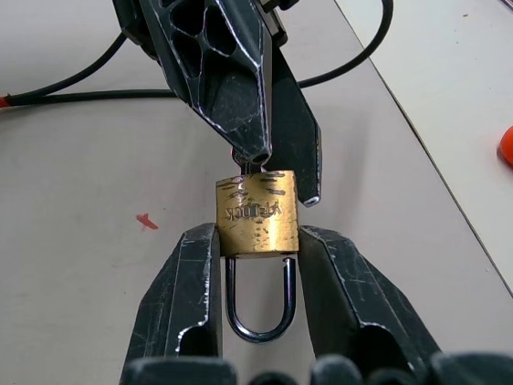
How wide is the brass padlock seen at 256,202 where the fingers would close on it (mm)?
24
